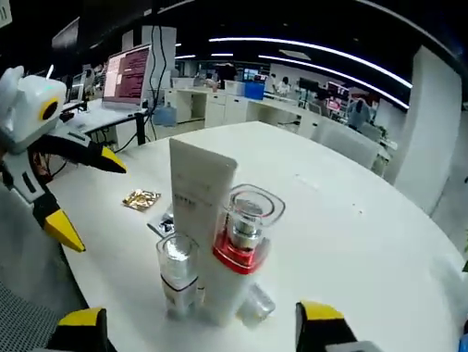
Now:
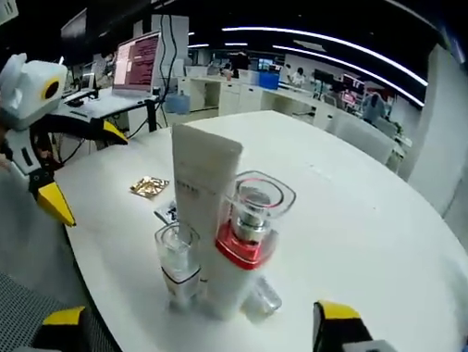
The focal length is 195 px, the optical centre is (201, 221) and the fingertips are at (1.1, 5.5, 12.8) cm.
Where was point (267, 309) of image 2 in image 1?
[261, 313]
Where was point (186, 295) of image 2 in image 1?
[185, 302]
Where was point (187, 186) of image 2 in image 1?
[184, 199]
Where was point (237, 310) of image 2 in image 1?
[233, 316]
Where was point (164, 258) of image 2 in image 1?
[164, 266]
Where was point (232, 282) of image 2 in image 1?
[229, 287]
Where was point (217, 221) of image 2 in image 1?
[215, 231]
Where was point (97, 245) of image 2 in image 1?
[93, 257]
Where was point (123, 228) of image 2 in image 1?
[117, 240]
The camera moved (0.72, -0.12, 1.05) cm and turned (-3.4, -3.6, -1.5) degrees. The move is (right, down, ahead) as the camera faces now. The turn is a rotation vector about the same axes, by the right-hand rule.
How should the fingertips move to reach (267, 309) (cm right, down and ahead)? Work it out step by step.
In image 1: (261, 313)
Lens distortion: too large to triangulate
Depth: about 19.1 cm
Right of the camera: about 7.3 cm
Down from the camera: about 9.7 cm
Offset = (right, down, depth) - fingertips = (7.3, 9.7, 19.1) - (1.1, 5.5, 12.8) = (6.2, 4.2, 6.3) cm
Between the fingers? no
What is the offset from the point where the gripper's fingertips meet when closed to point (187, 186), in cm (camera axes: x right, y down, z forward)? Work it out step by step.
In image 1: (184, 199)
Lens distortion: small
With the camera's turn undone = (184, 199) rotated by (3.4, 3.6, 1.5) degrees = (197, 187)
Disparity in x = 197 - 187 = 10 px
Pixels from centre = 197 - 201 = -4 px
Depth = (focal length * move right - pixels from centre * move ahead) / disparity = (195 * 0.72 - (-4) * 1.05) / 10 = (140.4 - (-4.2)) / 10 = 144.6 / 10 = 14.5 cm
Right of the camera = (x - centre x) * depth / focal length = (187 - 201) * 14.5 / 195 = -1.0 cm
Down from the camera = (y - centre y) * depth / focal length = (186 - 221) * 14.5 / 195 = -2.6 cm
Offset = (right, down, depth) - fingertips = (-1.0, -2.6, 14.5) - (1.1, 5.5, 12.8) = (-2.1, -8.1, 1.7) cm
Between the fingers? no
